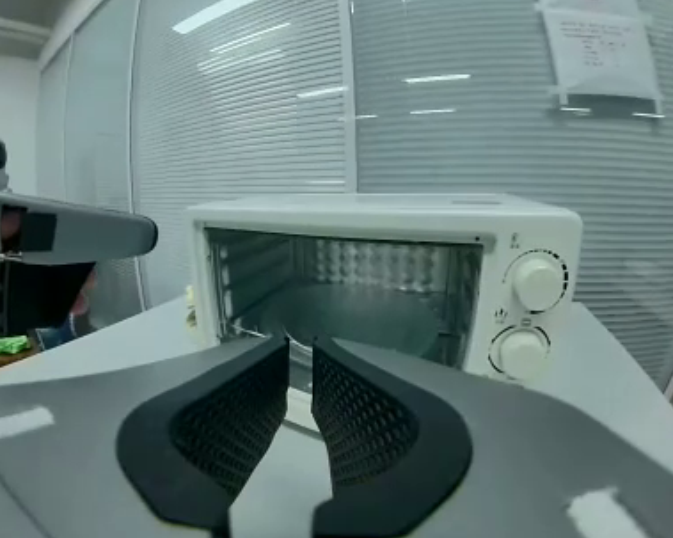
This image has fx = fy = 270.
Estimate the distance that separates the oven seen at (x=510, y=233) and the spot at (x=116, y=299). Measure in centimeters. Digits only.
185.6
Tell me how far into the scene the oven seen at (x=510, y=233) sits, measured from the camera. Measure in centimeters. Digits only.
18.9
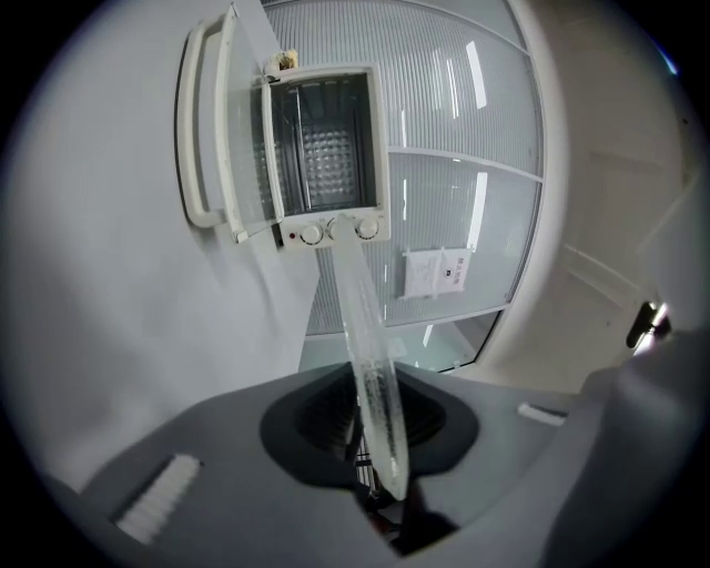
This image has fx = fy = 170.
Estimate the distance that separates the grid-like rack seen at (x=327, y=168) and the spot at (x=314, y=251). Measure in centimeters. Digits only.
40.9
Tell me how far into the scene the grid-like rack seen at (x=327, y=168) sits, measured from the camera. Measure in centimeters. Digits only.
48.7
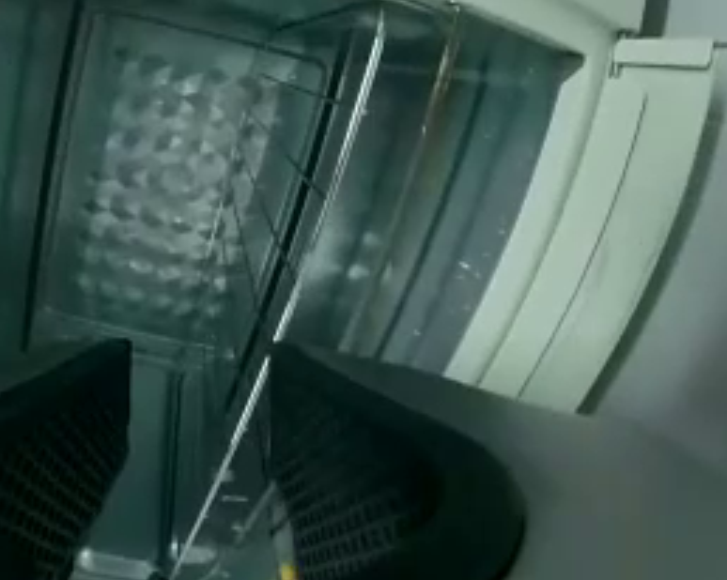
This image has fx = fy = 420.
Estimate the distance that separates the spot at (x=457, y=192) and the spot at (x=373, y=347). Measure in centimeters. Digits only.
8.8
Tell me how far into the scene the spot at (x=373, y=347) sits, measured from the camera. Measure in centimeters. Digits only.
23.1
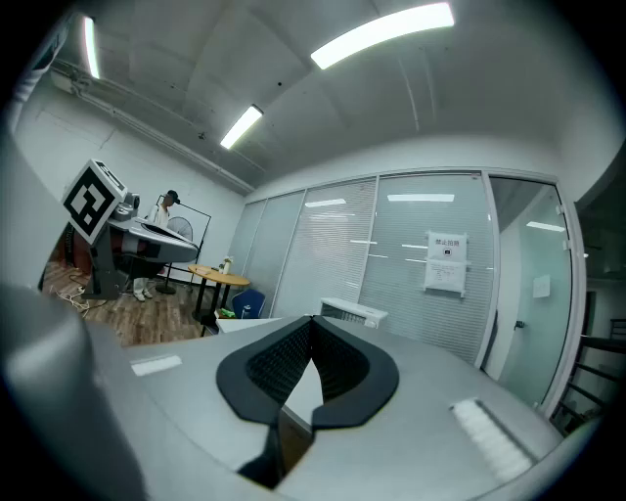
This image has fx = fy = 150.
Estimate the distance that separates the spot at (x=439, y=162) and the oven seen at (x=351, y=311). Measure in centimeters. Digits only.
160.1
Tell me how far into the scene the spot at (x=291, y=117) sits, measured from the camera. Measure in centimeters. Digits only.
212.3
